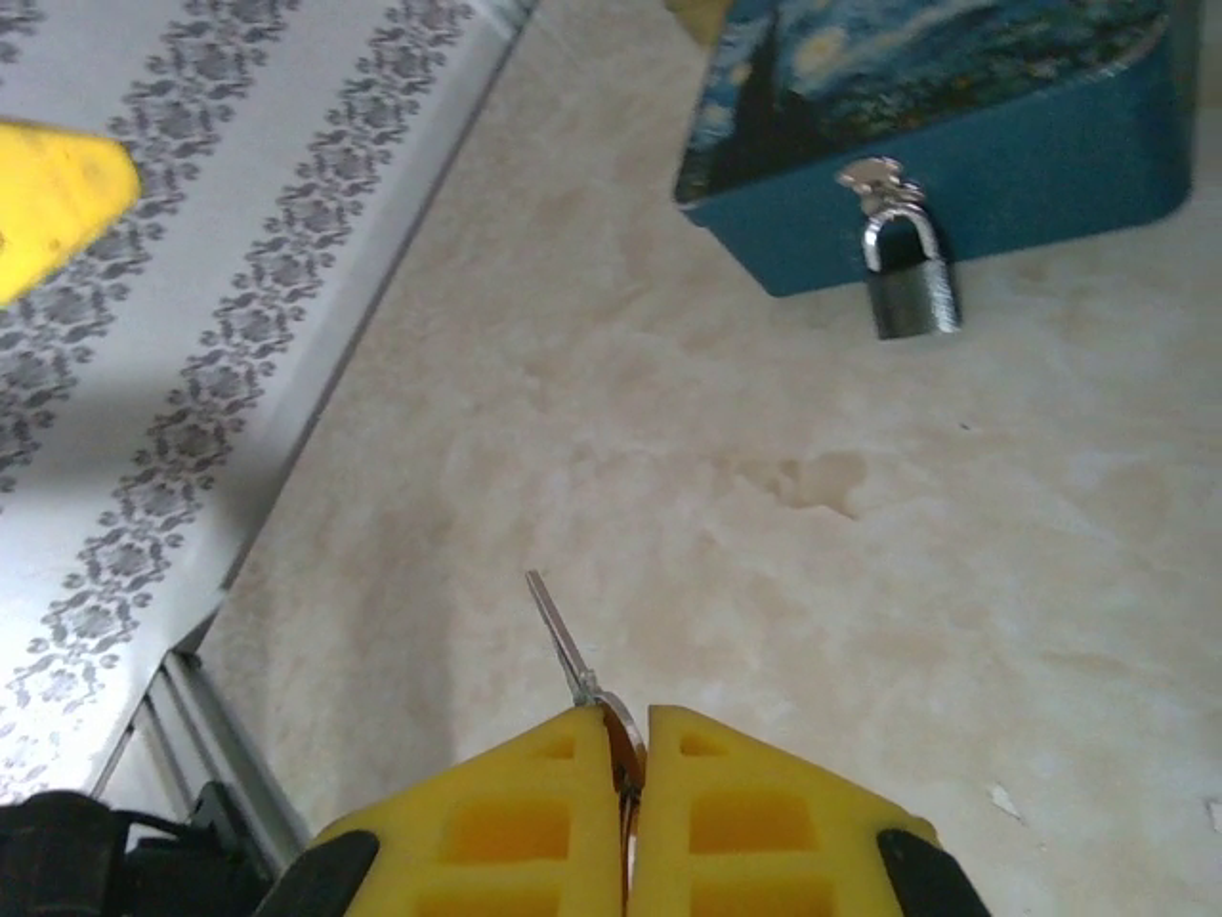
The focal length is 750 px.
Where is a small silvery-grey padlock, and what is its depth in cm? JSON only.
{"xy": [913, 300], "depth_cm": 28.5}
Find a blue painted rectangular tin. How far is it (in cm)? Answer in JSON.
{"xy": [1037, 115], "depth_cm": 22.6}
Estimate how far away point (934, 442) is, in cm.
27.8
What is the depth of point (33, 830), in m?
0.369
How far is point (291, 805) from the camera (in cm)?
45.8
